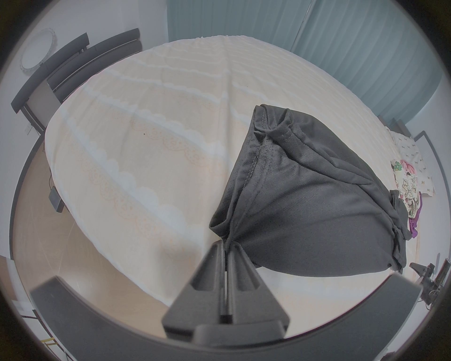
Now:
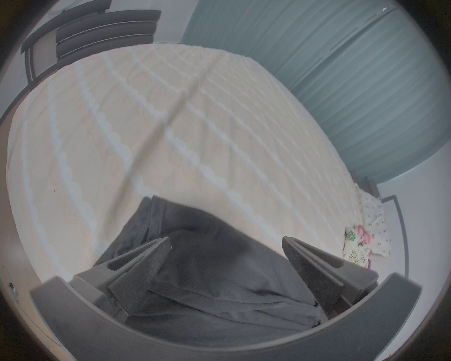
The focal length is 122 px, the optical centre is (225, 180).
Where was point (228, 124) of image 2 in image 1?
[268, 77]
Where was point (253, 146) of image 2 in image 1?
[294, 89]
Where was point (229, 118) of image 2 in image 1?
[266, 73]
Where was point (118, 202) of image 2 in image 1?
[223, 124]
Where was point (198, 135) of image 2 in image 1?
[254, 84]
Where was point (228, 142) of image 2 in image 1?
[277, 87]
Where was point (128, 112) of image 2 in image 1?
[190, 78]
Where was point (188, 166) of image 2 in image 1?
[262, 100]
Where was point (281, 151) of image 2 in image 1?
[316, 93]
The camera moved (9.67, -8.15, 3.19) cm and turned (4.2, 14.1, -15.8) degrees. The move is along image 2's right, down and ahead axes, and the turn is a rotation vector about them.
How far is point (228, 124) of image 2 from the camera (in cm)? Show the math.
Same point in image 1: (268, 77)
Lens distortion: too large to triangulate
Depth by eye ~ 23.5 cm
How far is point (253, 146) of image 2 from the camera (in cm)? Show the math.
Same point in image 1: (294, 89)
Lens distortion: too large to triangulate
Depth by eye ~ 24.5 cm
